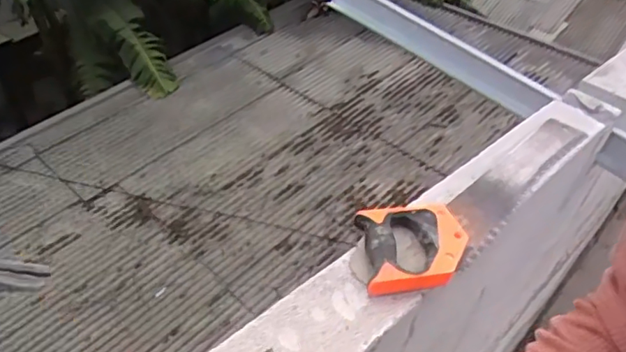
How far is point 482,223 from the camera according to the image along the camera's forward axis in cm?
69.9

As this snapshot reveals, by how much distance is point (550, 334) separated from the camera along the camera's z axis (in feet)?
1.129

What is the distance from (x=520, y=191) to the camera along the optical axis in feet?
2.561

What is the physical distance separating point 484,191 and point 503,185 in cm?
4.0

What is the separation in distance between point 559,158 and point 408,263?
0.374m

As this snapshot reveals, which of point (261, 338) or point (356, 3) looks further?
point (356, 3)

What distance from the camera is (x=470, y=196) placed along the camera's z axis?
0.738 m

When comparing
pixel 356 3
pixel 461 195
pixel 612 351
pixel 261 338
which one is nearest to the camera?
pixel 612 351

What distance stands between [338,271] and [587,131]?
1.888 feet

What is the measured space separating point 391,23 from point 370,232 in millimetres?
765

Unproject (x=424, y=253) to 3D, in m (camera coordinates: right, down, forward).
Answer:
(0.127, 0.088, 0.635)

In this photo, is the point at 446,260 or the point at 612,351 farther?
the point at 446,260

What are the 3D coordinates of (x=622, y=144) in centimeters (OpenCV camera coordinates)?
(59.3, -6.0, 109.8)

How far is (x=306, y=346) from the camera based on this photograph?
520mm

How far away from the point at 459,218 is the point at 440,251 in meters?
0.087

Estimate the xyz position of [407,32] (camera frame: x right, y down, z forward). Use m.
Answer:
(0.215, -0.330, 1.270)

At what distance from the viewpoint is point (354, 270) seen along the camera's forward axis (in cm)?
61.9

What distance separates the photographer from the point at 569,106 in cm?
103.0

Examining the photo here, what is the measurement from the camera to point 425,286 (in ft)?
1.964

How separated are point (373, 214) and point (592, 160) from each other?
64.2 cm

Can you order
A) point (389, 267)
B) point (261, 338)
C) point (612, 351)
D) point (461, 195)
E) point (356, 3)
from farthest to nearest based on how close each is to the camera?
1. point (356, 3)
2. point (461, 195)
3. point (389, 267)
4. point (261, 338)
5. point (612, 351)

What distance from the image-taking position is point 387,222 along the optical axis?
2.139ft

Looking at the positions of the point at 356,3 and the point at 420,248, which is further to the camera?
the point at 356,3
